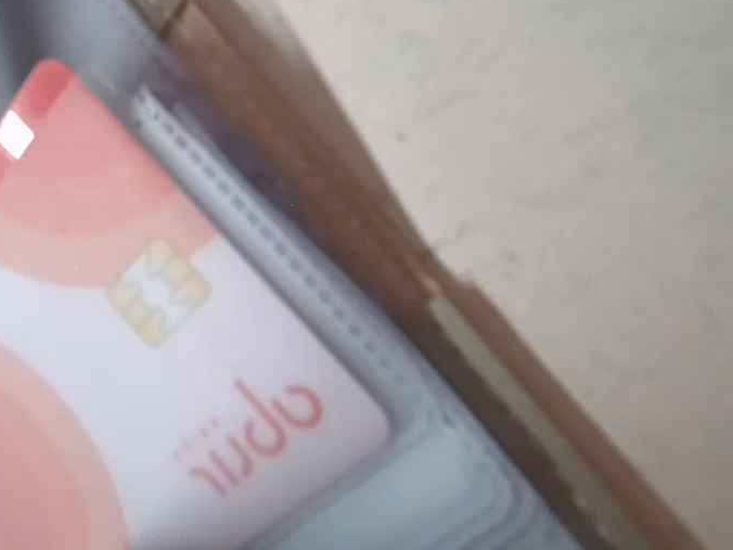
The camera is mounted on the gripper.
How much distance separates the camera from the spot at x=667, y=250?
7.7 centimeters

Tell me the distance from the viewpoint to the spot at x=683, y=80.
7.4 centimeters

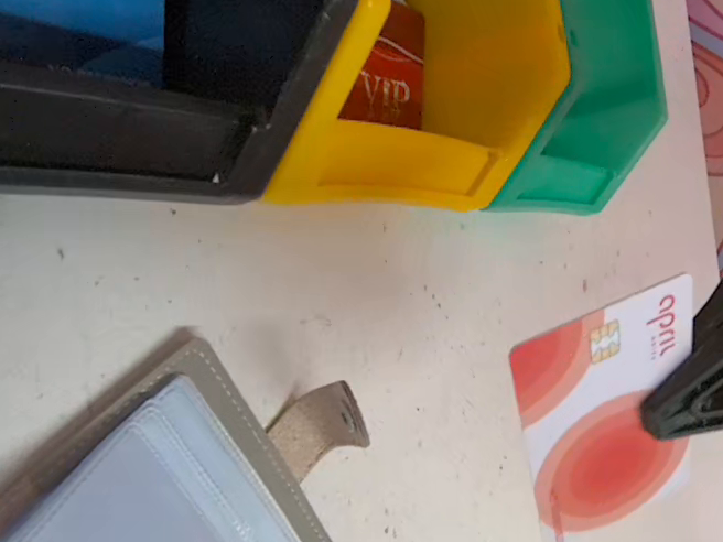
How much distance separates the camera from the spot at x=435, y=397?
32.6 centimeters

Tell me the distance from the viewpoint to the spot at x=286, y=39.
20.7 centimeters

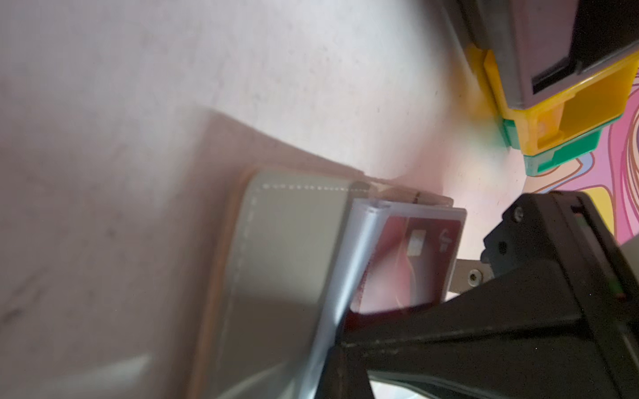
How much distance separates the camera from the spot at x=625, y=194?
57.2 centimeters

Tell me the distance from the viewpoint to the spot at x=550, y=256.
10.2 centimeters

